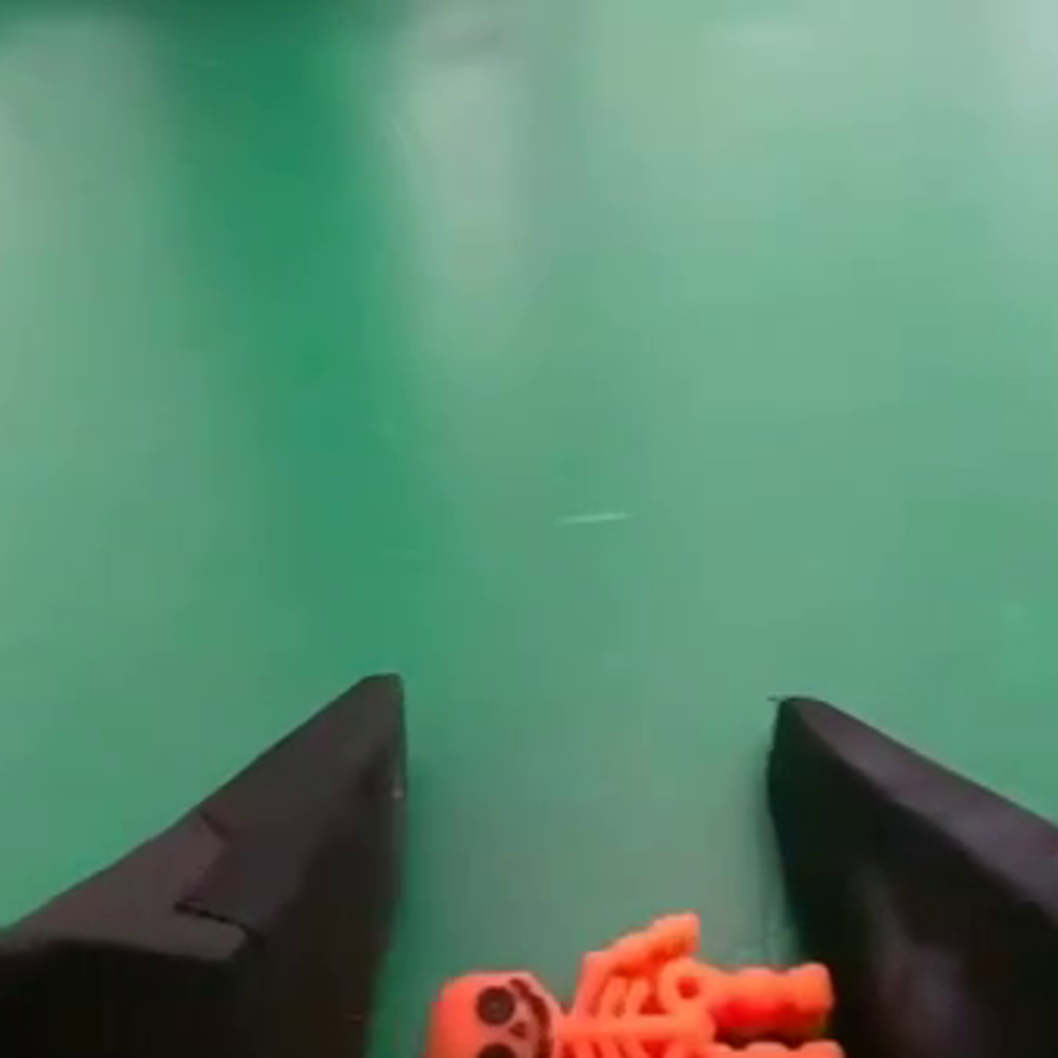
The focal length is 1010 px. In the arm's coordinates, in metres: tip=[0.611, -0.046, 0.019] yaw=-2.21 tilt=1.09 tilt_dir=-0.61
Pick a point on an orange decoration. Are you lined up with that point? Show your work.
Orange decoration: at (658, 1047)
Spot straight below the gripper: (602, 738)
Offset right in the image ≈ 0.003 m
Offset up in the image ≈ -0.031 m
Image right, in the arm's axes = (cos(yaw), sin(yaw)) = (cos(-2.21), sin(-2.21)) = (-0.597, -0.803)
Image up, in the arm's axes = (-sin(yaw), cos(yaw)) = (0.803, -0.597)
Move = offset right × image right + offset up × image up = 0.003 × (-0.597, -0.803) + (-0.031) × (0.803, -0.597) = (-0.027, 0.016) m
Target = tip + move = (0.611, -0.046) + (-0.027, 0.016) = (0.584, -0.030) m
Length of the move = √((-0.027)² + 0.016²) = 0.031 m
Lined up (within 0.02 m)? 0.031 ≥ 0.02, so no
